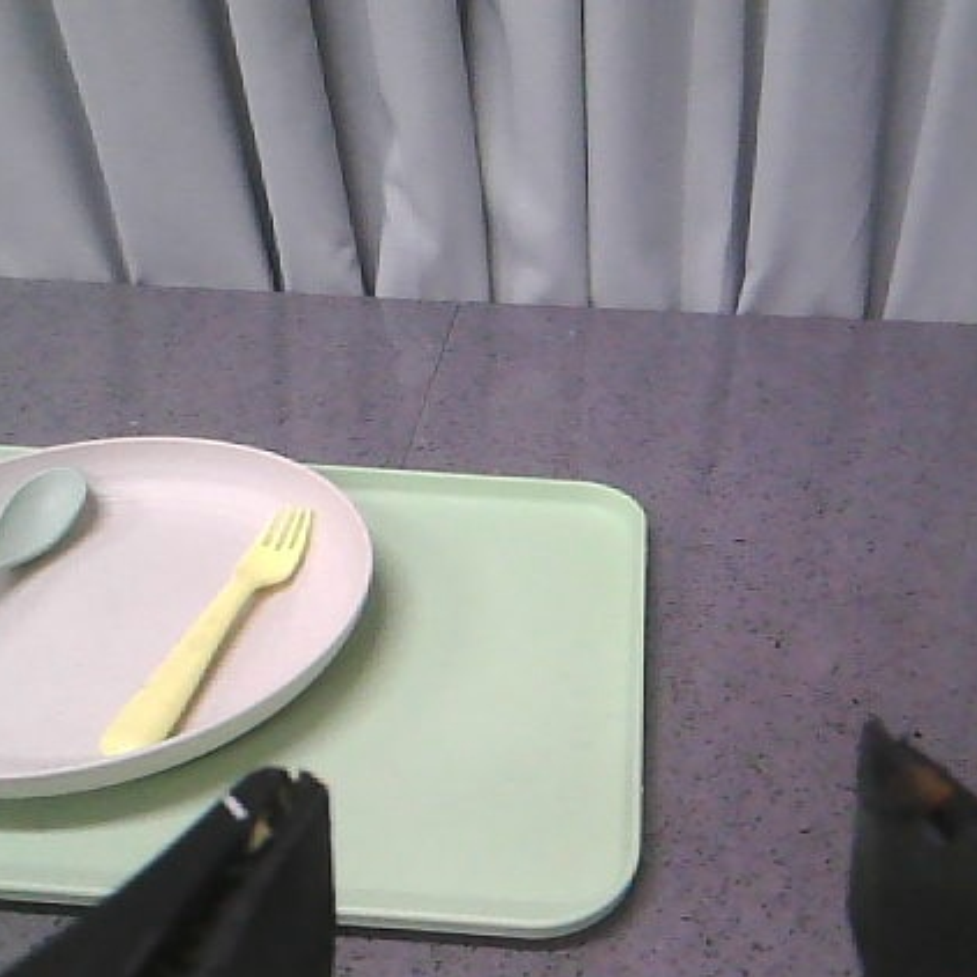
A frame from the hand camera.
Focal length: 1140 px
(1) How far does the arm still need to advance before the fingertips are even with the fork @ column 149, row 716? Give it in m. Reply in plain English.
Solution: Along where the gripper points, the separation between its tips and the fork @ column 149, row 716 is 0.278 m.
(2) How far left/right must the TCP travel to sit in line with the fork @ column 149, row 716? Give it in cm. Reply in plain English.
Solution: The left-right offset of the fork @ column 149, row 716 with respect to the end effector is 16.0 cm to the left.
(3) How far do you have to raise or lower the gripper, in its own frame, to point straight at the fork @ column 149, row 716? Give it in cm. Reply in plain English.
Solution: In the gripper frame, the vertical correction needed to align with the fork @ column 149, row 716 is 14.5 cm down.
